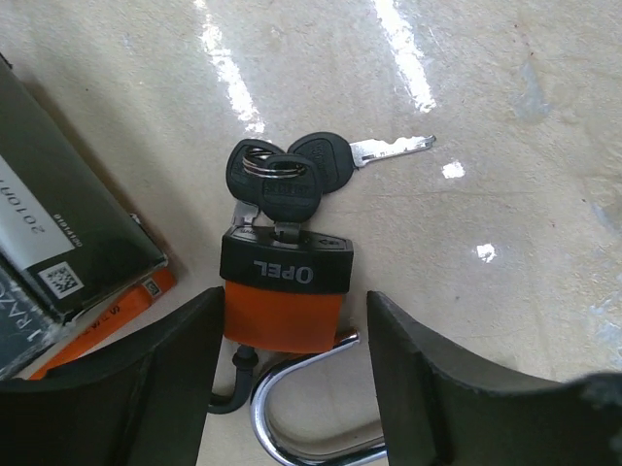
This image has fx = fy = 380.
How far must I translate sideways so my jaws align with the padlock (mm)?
left: 2 millimetres

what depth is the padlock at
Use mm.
around 126 millimetres

